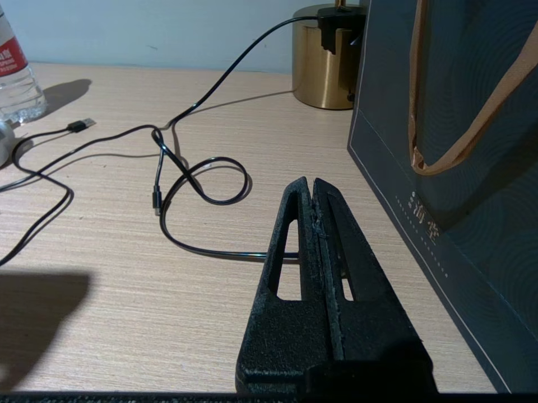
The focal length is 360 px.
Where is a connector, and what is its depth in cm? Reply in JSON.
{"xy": [80, 125], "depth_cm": 43.6}
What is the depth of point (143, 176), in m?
0.371
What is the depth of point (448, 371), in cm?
22.5
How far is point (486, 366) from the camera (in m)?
0.221
